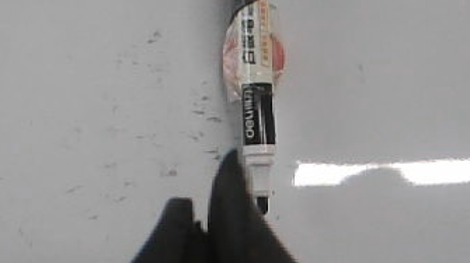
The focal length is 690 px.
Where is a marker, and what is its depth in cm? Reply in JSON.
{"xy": [254, 53], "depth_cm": 31.4}
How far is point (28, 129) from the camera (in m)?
0.338
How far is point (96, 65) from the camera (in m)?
0.342
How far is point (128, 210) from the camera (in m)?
0.330
